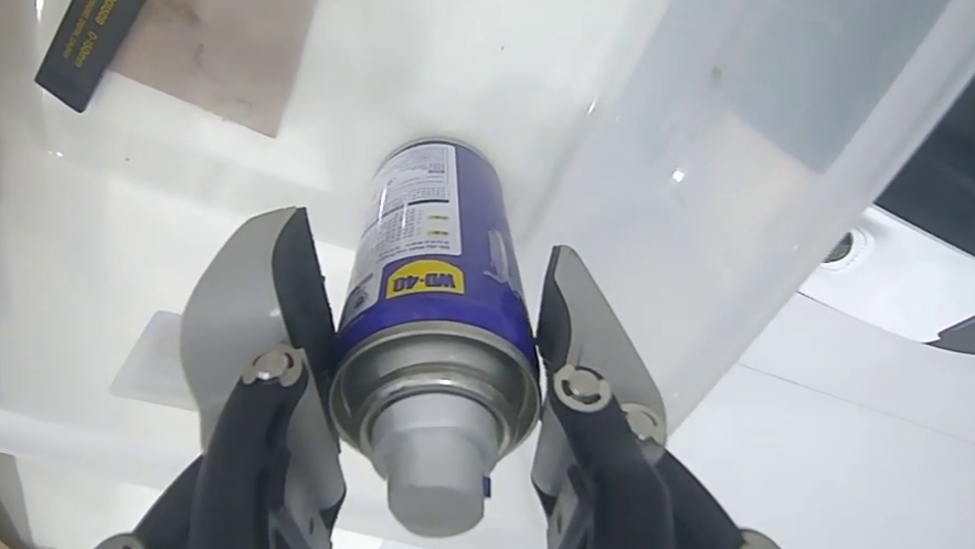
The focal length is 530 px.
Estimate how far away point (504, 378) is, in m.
0.10
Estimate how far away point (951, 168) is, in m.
0.58
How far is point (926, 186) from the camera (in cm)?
59.3
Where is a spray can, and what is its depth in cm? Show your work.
Location: (433, 396)
Edge pixels: (340, 325), (536, 351)
Size in the image = sqrt((536 - 340)^2 + (351 - 325)^2) = 198 px
Real size ≈ 4.1 cm
Distance from the camera = focal length * real size / size in the image = 530 * 4.1 / 198 = 11.0 cm
